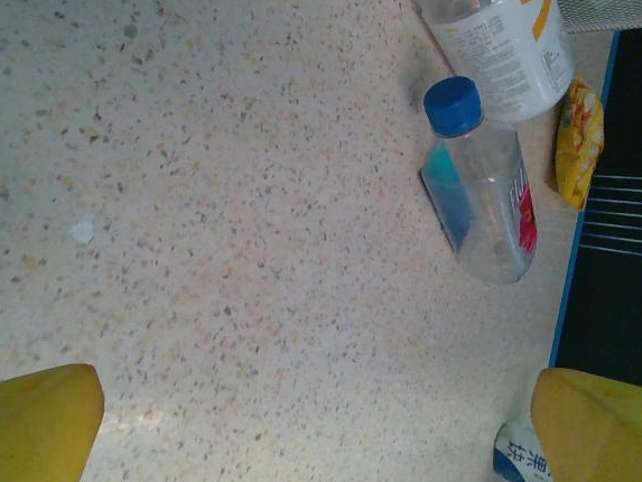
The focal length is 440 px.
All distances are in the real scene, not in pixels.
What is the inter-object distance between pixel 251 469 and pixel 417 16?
0.276 meters

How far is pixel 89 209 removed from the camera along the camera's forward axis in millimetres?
146

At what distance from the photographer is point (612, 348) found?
2.094 ft

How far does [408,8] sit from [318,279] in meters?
0.171

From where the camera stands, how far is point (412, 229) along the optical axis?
302mm

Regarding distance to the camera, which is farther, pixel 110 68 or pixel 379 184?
pixel 379 184

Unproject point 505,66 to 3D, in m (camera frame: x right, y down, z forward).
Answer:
(0.107, -0.101, 0.252)

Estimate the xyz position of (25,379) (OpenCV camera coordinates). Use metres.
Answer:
(-0.056, 0.026, 0.080)

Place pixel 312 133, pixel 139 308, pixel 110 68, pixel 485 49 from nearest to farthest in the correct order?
pixel 110 68 → pixel 139 308 → pixel 312 133 → pixel 485 49

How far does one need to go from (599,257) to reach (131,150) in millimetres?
707

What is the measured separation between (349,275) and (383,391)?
102 mm

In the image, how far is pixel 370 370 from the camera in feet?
0.951

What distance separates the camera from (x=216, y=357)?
19.6 centimetres

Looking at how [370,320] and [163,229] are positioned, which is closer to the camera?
[163,229]

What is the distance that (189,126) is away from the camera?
16.8 cm

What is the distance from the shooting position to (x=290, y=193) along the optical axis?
213 mm

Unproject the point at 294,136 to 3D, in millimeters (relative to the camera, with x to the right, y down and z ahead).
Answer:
(-13, -51, 209)

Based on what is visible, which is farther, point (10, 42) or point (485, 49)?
point (485, 49)

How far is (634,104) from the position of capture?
657 millimetres

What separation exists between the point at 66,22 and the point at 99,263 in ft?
0.260

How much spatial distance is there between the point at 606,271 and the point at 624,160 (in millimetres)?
169

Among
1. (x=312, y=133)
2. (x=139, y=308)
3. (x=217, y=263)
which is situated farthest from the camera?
(x=312, y=133)

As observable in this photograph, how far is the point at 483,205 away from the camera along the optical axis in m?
0.279
